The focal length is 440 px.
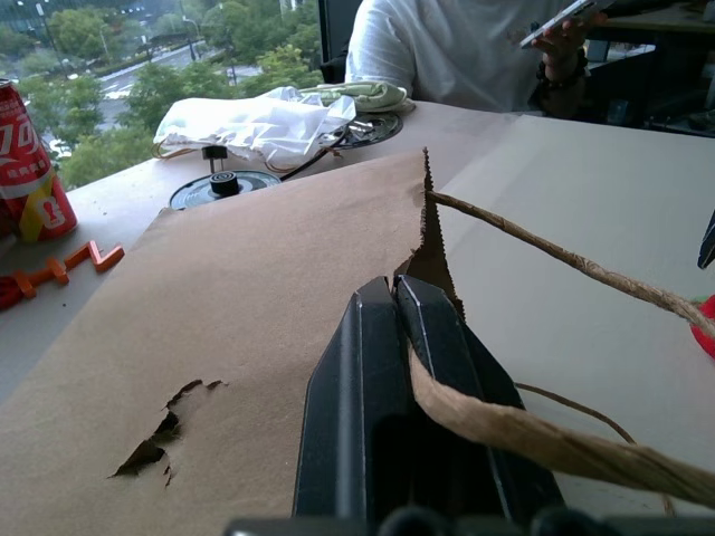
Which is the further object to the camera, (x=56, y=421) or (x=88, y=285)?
(x=88, y=285)

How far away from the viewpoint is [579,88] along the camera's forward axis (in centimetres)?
82.0

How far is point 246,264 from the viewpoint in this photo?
6.10 inches

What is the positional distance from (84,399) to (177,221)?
0.357 ft

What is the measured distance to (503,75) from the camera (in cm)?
85.2

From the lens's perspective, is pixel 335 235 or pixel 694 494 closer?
pixel 694 494

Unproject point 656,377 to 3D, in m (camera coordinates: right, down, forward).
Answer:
(0.175, 0.061, 0.253)

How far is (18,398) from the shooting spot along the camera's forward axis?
0.472 feet

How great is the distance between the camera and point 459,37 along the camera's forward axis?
32.78 inches

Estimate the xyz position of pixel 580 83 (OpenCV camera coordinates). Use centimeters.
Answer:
(42.0, -35.8, 81.0)

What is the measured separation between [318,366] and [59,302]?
0.379 metres

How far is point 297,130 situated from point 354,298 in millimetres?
513

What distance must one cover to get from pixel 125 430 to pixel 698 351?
0.313m

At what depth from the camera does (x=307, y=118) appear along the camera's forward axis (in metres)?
0.561

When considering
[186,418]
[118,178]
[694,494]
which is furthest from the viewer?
[118,178]

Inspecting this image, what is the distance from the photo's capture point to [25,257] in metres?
0.425

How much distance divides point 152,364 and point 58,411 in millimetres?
32

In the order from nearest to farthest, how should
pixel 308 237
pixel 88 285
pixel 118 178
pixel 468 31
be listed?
1. pixel 308 237
2. pixel 88 285
3. pixel 118 178
4. pixel 468 31

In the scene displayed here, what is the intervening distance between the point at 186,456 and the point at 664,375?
268 mm

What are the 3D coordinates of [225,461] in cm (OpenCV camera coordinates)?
(-2.9, 4.2, 9.7)

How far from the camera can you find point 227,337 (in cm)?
12.8

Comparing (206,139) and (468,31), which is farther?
(468,31)

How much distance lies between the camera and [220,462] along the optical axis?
0.318ft
